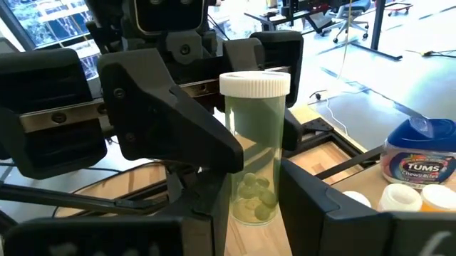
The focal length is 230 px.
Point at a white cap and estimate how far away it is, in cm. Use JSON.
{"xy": [251, 84], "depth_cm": 8.1}
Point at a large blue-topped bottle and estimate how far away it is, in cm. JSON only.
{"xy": [417, 161], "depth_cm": 26.2}
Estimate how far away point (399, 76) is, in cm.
230.3
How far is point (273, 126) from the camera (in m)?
0.09
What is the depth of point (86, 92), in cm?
12.0
